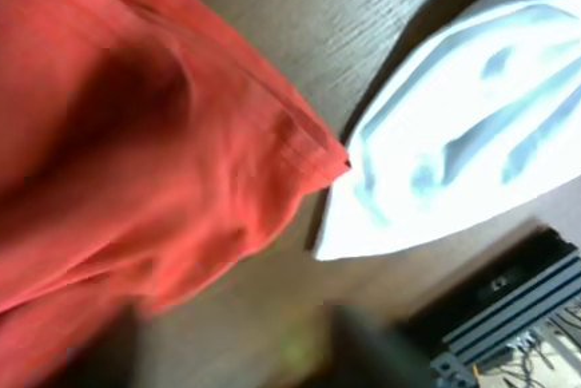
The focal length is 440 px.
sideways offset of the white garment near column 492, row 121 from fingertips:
right 4.9 in
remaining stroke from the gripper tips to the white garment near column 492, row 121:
5.0 in
